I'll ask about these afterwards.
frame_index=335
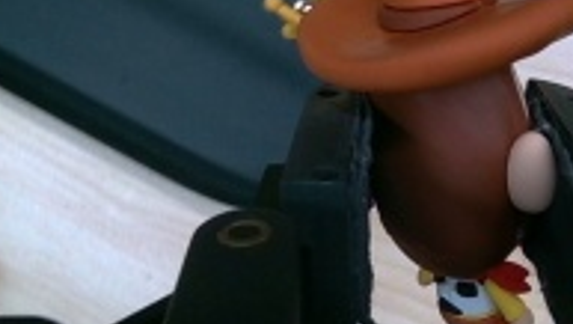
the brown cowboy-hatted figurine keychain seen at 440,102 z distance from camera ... 8.7 centimetres.
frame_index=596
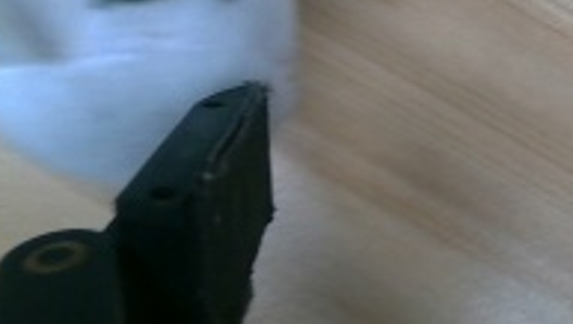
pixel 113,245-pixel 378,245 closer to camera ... Pixel 113,245.
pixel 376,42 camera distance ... 13.7 centimetres.
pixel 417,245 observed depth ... 14.6 centimetres.
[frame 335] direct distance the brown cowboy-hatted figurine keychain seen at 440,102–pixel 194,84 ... 23.6 centimetres.
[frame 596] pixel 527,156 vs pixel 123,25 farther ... Pixel 527,156.
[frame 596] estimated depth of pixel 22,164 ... 15.4 centimetres.
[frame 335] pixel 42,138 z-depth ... 32.4 centimetres.
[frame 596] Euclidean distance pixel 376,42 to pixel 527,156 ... 4.2 centimetres.
